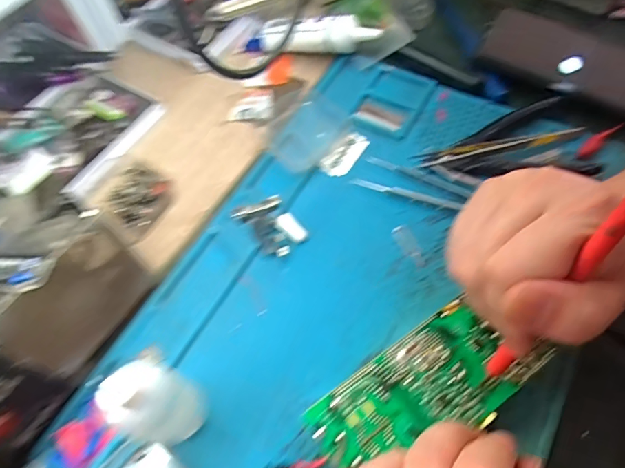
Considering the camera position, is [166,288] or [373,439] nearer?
[373,439]

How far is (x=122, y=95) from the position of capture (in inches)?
15.09

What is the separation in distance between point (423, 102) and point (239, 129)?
0.507 ft

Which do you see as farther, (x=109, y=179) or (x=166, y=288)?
(x=109, y=179)

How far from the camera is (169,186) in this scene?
0.334 metres

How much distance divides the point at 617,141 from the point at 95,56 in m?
0.438

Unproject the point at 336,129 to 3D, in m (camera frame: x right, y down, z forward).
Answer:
(0.019, -0.084, 0.345)

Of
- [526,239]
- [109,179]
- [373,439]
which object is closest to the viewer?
[526,239]

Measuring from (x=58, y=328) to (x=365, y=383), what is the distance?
0.557 ft

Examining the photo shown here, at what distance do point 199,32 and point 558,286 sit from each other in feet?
1.267

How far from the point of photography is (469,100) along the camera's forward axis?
1.163ft

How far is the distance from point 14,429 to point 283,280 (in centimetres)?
16.6

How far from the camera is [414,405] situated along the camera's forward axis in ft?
0.749

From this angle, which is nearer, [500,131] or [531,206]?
[531,206]

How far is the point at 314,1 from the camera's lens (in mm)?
429

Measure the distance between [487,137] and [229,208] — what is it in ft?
0.654

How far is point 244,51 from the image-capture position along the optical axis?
410 mm

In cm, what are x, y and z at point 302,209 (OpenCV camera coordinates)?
(-0.7, -1.8, 31.3)

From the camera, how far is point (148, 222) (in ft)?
1.047

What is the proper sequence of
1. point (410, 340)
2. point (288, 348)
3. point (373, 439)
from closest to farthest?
point (373, 439) → point (410, 340) → point (288, 348)

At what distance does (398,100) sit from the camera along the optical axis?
0.364 metres

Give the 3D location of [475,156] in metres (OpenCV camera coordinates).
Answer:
(0.119, -0.056, 0.315)

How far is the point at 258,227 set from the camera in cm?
30.8
